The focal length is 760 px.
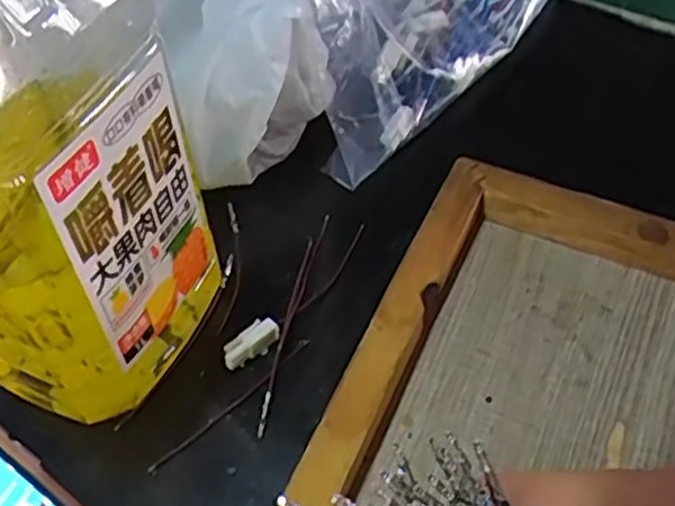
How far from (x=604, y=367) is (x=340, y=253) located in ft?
0.428

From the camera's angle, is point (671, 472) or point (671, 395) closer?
point (671, 472)

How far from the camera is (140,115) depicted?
23.8 centimetres

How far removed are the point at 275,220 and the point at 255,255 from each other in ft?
0.081

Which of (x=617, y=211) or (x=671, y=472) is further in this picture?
(x=617, y=211)

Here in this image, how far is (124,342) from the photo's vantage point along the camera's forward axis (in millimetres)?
275

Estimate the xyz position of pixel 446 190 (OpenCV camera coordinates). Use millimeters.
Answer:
(53, -31, 373)

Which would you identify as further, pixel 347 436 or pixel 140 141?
pixel 347 436

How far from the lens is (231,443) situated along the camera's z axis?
305 millimetres

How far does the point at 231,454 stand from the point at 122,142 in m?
0.135

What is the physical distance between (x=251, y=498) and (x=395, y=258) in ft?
0.458

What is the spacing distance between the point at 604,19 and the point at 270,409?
46.8 cm

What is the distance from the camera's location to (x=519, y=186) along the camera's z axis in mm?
361

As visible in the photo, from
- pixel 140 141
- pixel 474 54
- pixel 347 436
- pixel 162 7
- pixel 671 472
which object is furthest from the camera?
pixel 474 54

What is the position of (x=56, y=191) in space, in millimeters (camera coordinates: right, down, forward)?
(-78, -17, 212)

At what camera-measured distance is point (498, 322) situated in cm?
33.4

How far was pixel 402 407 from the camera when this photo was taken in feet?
1.018

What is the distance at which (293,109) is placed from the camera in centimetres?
38.8

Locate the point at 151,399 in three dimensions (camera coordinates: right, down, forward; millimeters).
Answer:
(-77, 61, 318)

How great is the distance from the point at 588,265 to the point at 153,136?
8.44 inches

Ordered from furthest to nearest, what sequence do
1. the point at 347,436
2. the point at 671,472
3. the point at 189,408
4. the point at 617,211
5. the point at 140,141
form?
the point at 617,211 → the point at 189,408 → the point at 347,436 → the point at 140,141 → the point at 671,472

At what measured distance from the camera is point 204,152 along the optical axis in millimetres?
364

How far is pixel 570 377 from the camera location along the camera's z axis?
12.42 inches
